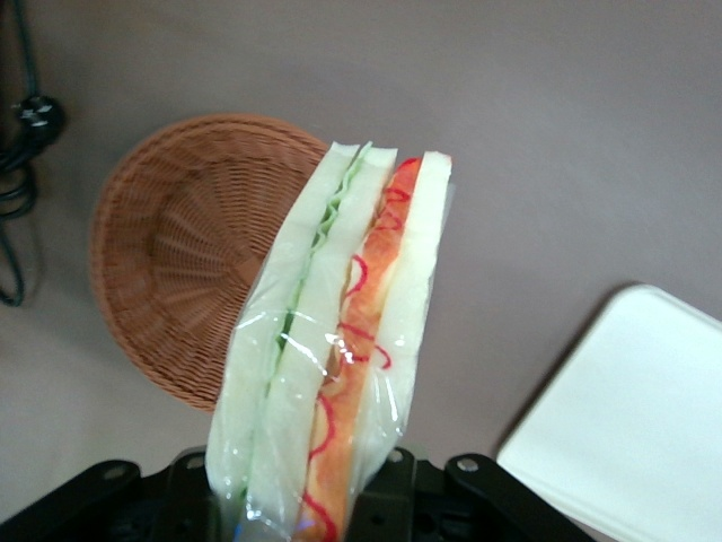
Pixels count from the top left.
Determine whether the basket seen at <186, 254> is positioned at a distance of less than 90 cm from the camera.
yes
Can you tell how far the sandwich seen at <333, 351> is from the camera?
11.3 cm
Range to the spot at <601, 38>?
37.5 cm
